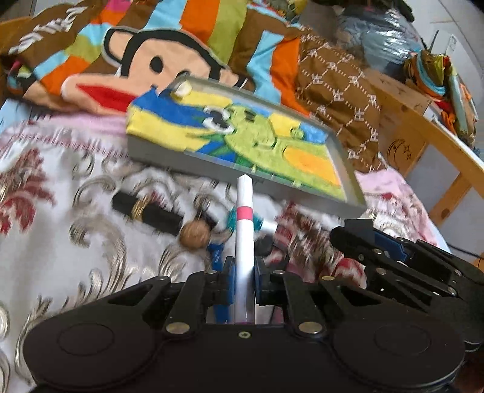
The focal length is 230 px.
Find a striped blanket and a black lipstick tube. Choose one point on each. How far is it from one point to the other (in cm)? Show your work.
Striped blanket: at (169, 51), depth ≈ 38.7 cm
Black lipstick tube: at (148, 213), depth ≈ 21.3 cm
Difference in the image plane ≈ 35.4 cm
Depth difference = 38.7 - 21.3 = 17.4 cm
Distance = sqrt(difference in the image plane^2 + depth difference^2) = sqrt(35.4^2 + 17.4^2) = 39.4 cm
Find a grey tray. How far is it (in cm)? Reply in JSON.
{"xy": [352, 187], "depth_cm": 36.2}
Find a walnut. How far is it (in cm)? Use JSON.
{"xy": [194, 235], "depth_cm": 20.9}
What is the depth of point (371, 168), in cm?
48.5
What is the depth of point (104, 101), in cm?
29.7
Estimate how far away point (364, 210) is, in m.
0.313
